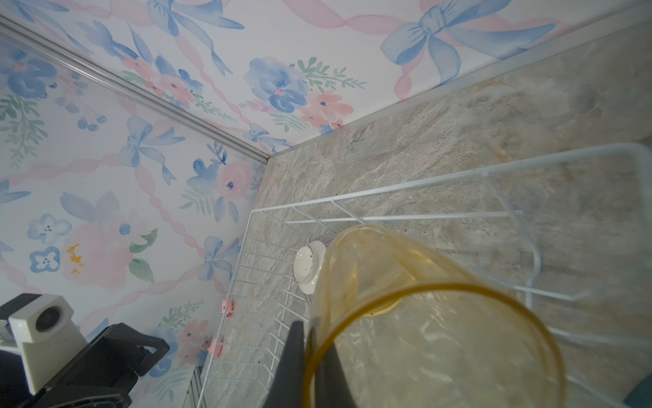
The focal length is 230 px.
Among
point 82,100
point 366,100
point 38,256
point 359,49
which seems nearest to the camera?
point 359,49

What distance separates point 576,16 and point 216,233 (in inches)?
34.33

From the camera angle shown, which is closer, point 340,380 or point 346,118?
point 340,380

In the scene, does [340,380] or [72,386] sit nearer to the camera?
[340,380]

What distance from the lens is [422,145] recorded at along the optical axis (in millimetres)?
318

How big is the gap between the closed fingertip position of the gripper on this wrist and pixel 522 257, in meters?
0.216

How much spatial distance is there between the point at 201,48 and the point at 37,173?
0.531 m

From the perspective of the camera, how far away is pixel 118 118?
66.2 centimetres

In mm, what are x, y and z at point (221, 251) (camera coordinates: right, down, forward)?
(-311, 160, 817)

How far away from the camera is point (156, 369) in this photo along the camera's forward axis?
28.03 inches

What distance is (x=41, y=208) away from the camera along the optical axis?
0.571 metres

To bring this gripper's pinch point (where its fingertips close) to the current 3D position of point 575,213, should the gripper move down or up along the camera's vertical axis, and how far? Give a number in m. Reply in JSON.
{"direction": "up", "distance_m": 0.043}

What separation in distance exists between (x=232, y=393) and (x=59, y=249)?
21.92 inches

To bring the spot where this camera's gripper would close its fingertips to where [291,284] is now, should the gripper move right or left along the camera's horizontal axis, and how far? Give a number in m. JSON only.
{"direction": "left", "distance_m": 0.034}

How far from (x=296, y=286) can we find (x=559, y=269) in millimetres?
369

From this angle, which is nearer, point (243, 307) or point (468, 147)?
point (468, 147)

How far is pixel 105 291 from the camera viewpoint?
0.639 meters

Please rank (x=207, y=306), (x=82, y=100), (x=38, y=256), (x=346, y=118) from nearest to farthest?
(x=346, y=118)
(x=38, y=256)
(x=82, y=100)
(x=207, y=306)

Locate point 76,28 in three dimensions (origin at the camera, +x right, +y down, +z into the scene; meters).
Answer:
(-0.508, -0.362, 0.501)

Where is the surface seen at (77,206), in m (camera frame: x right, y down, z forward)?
(-0.616, 0.007, 0.609)

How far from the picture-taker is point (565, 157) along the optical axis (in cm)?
19.2

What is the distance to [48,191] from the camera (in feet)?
1.898

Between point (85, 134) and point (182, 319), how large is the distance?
58.0 cm

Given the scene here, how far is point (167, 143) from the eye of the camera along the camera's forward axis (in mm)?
729

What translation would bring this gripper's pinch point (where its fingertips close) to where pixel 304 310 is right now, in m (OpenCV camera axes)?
(-0.007, 0.130, 0.319)

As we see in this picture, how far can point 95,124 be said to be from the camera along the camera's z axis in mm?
635

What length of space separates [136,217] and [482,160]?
82.7 centimetres
